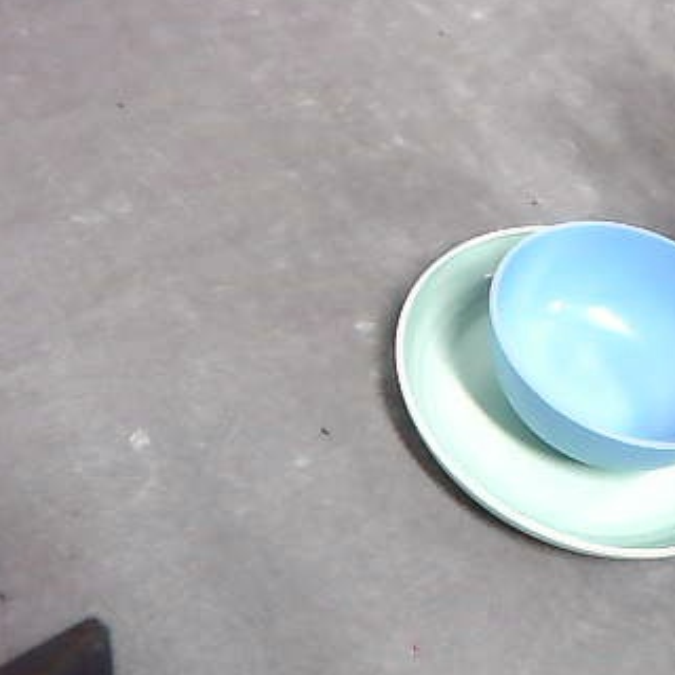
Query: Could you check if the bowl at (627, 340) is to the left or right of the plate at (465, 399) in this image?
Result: Right.
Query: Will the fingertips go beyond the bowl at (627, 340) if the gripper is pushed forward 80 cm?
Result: Yes.
